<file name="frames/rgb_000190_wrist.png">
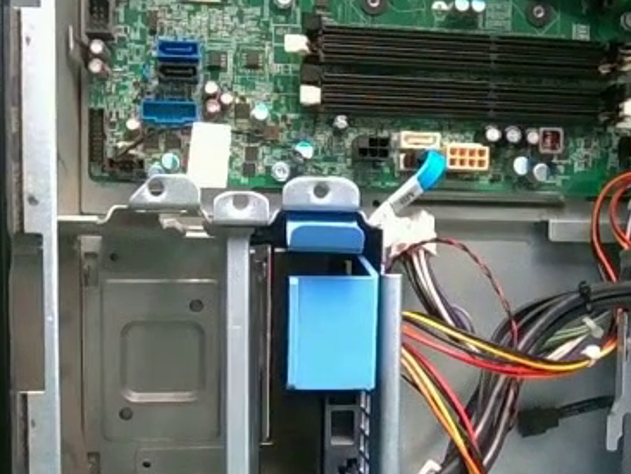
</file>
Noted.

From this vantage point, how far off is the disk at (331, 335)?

about 154 mm

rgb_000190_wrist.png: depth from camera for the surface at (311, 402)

about 157 mm

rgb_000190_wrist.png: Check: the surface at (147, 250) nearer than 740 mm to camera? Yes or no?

yes

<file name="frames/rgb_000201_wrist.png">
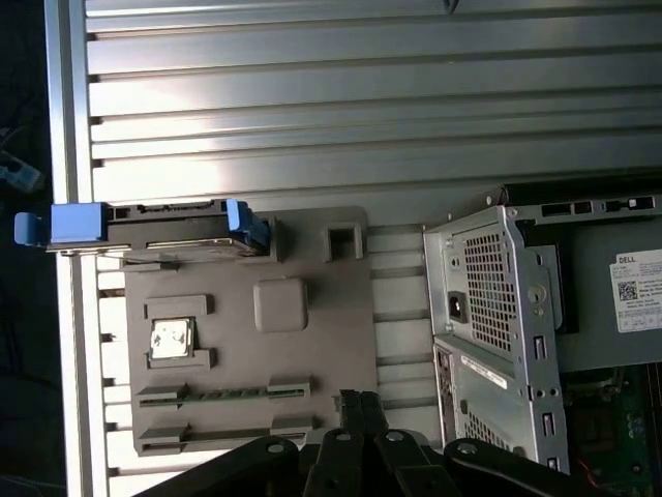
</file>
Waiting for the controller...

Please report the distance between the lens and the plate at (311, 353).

about 365 mm

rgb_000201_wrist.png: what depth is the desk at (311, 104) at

about 379 mm

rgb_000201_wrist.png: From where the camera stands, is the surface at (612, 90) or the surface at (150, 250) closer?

the surface at (150, 250)

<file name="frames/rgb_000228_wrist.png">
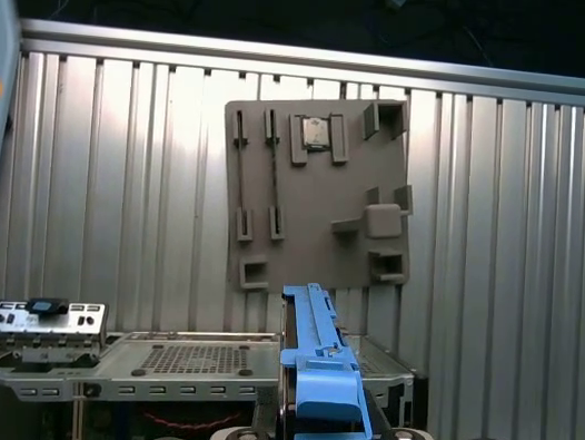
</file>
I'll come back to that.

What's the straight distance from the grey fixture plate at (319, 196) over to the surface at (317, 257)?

about 70 mm

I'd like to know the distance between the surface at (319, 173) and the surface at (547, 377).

about 379 mm

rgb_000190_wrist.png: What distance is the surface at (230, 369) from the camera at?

about 156 mm

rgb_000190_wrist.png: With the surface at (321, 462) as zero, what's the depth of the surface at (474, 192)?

about 155 mm

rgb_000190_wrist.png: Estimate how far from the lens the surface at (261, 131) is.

about 293 mm

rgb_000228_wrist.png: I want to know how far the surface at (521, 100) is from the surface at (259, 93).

about 326 mm

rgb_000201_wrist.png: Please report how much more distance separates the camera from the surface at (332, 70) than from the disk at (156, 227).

about 164 mm

